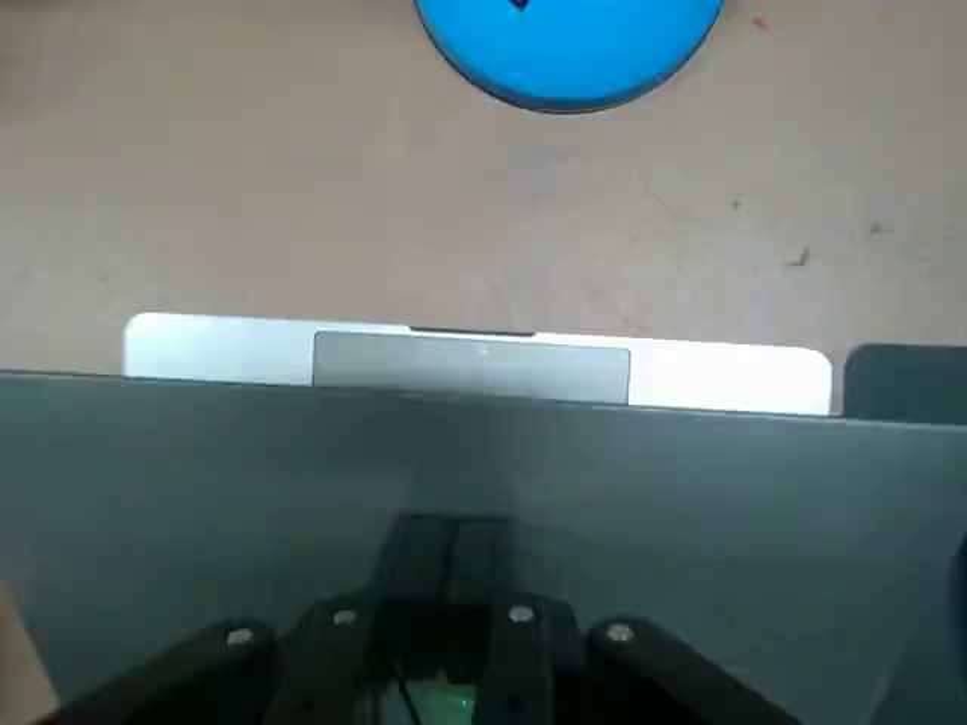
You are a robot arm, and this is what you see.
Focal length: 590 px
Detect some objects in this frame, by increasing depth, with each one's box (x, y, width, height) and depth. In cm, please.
1. blue round lid: [416, 0, 306, 112], 24.4 cm
2. silver laptop: [124, 313, 709, 102], 24.8 cm

